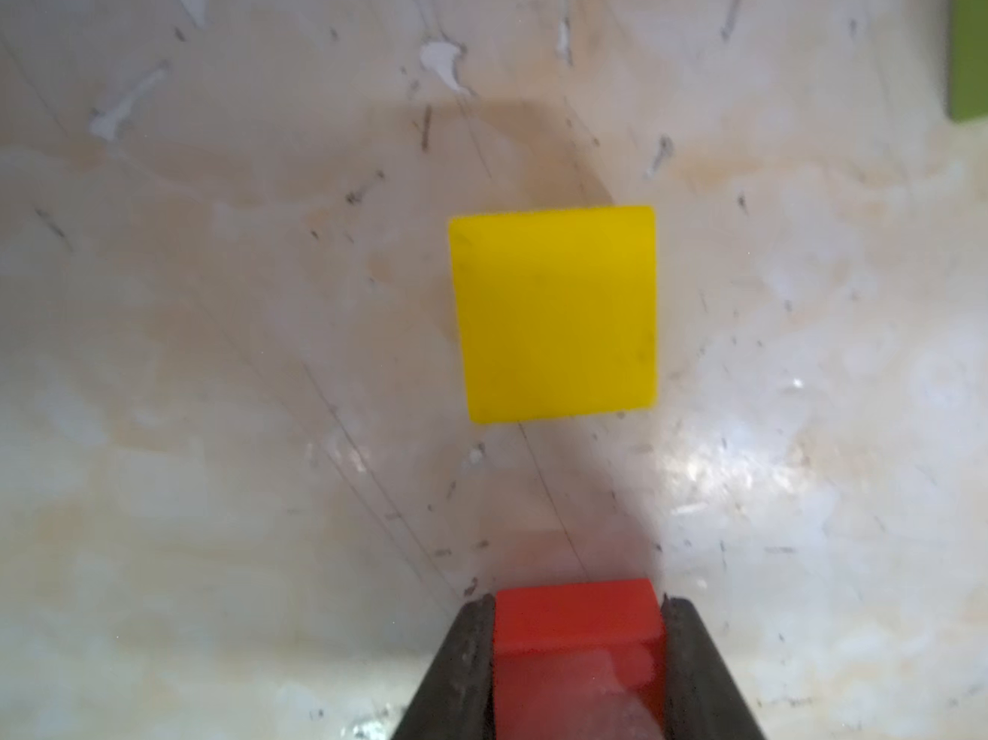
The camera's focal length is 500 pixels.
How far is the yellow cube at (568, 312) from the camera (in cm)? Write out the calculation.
Physical size ≈ 2.4 cm
Edge pixels: (459, 320), (655, 307)
Size in the image = √((655 − 459)² + (320 − 307)²) = 196 px
Depth = focal length × physical size / size in the image = 500 × 2.4 / 196 = 6.1 cm
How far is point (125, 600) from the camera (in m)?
0.09
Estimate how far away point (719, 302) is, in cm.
9.0
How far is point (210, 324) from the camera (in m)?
0.08
